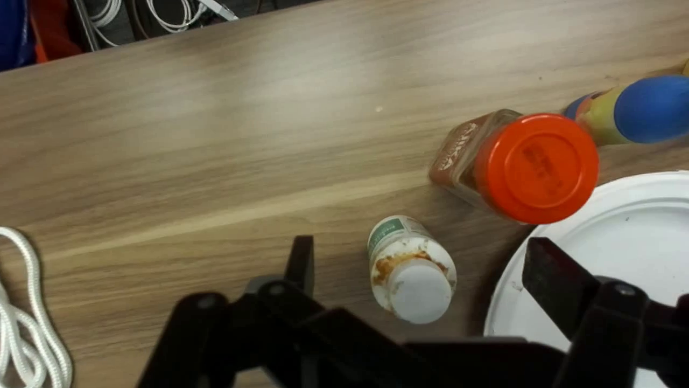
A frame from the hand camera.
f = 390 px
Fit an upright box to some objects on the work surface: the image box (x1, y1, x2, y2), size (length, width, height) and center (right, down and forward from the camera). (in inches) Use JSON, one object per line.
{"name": "white bottle", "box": [368, 215, 456, 324], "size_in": [1.5, 1.4, 3.8], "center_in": [1.3, 1.3, 8.5]}

